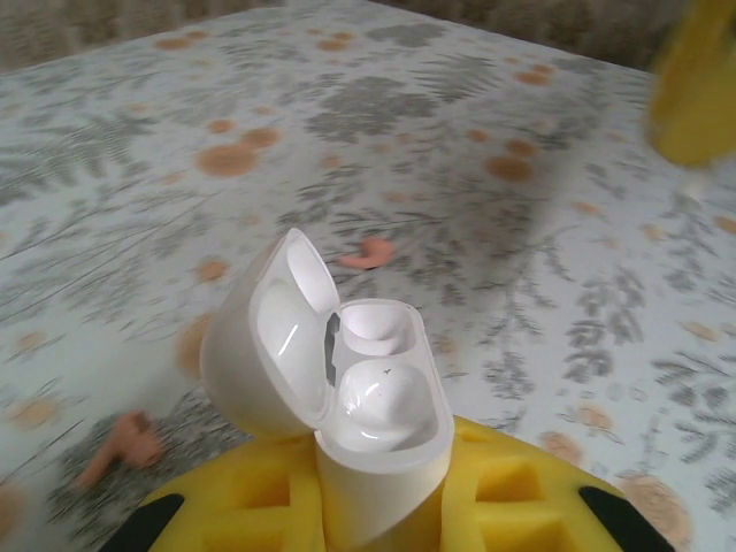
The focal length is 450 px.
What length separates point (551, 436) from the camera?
0.644 feet

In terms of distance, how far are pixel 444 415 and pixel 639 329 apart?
22.3 centimetres

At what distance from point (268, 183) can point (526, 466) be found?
28.6cm

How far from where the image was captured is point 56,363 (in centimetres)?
20.3

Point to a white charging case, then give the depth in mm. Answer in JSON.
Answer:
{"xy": [346, 391], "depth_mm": 75}

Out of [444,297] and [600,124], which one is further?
[600,124]

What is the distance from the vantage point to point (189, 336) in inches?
8.66

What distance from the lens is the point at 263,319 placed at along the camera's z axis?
0.218ft

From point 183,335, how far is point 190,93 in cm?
29.0

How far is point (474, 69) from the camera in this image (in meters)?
0.516

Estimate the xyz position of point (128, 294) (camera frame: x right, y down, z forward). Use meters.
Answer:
(-0.129, 0.010, 0.236)

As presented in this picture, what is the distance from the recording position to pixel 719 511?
0.585 feet

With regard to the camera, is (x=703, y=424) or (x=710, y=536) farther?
(x=703, y=424)

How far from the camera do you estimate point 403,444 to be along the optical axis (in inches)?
2.61

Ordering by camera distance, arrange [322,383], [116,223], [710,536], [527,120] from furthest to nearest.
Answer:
[527,120]
[116,223]
[710,536]
[322,383]

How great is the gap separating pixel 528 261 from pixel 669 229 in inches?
4.82

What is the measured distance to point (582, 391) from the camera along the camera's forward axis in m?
0.214

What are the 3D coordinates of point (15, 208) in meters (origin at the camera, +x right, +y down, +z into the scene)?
(-0.225, -0.043, 0.279)
